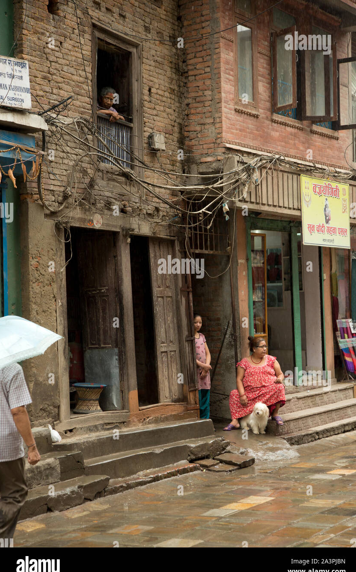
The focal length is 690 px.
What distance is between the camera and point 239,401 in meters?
11.0

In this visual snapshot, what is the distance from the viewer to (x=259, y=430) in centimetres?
1091

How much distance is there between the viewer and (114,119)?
31.6ft

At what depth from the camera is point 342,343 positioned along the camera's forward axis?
14.5 meters

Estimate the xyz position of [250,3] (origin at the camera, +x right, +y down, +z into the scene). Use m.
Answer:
(1.25, -4.87, 11.83)

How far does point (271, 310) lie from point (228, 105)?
5232 mm

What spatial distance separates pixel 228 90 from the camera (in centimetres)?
1110

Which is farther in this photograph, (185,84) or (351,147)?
(351,147)

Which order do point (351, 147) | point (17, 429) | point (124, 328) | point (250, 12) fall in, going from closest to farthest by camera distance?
point (17, 429)
point (124, 328)
point (250, 12)
point (351, 147)

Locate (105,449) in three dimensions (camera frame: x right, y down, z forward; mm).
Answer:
(-915, 2046, 8618)

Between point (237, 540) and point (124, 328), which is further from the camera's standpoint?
point (124, 328)

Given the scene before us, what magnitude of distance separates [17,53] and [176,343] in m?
4.81

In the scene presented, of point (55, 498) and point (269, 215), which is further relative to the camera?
point (269, 215)

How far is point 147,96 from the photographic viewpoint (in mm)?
10429

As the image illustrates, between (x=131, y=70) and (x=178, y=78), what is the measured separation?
3.87 ft

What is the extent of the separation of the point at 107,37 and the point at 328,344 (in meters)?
7.84

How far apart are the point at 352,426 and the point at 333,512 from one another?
6.77 meters

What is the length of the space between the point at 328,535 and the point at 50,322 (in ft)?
13.6

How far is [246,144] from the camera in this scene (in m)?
11.4

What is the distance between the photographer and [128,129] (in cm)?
1016

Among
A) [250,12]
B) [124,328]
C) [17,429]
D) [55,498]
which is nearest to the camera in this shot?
[17,429]

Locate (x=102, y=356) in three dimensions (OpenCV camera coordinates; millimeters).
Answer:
(-1071, 995, 9691)
